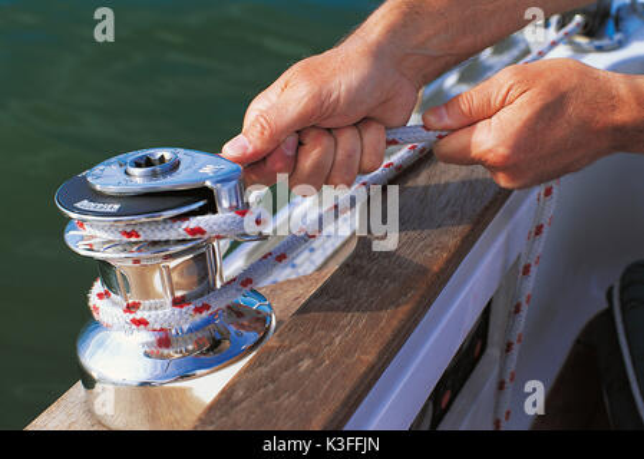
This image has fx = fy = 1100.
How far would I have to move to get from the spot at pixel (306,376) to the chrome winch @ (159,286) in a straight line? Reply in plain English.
Roughly 4.1 inches in a straight line.
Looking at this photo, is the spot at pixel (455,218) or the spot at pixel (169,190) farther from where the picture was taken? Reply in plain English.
The spot at pixel (455,218) is more distant.
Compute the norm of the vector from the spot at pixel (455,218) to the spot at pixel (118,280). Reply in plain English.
10.0 inches
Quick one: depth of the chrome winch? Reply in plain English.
26.2 inches from the camera.
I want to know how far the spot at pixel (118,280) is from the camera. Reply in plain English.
Looks like 26.3 inches.
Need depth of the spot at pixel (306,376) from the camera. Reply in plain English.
Maybe 25.8 inches.
